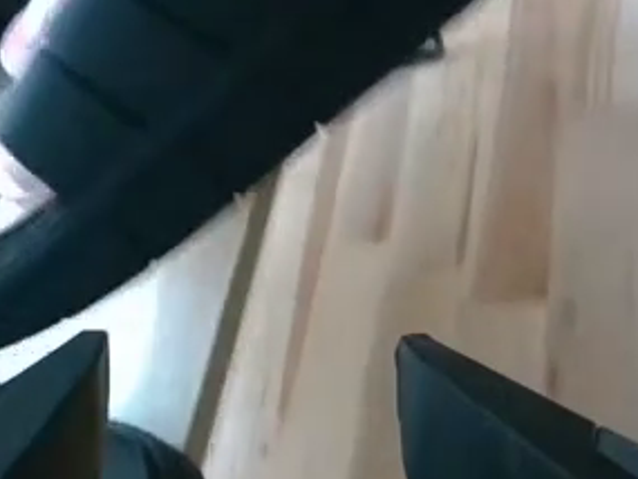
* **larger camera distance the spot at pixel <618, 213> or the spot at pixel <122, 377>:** the spot at pixel <618, 213>
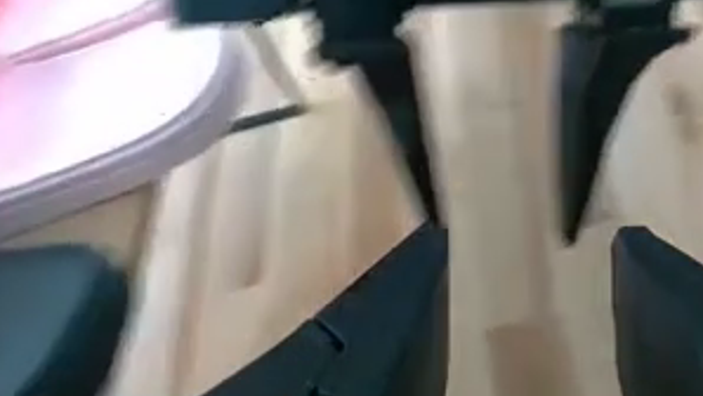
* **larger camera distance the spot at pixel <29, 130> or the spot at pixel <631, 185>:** the spot at pixel <631, 185>
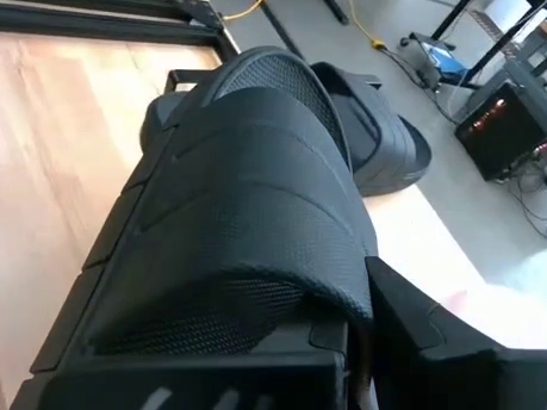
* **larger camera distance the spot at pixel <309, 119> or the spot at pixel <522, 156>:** the spot at pixel <522, 156>
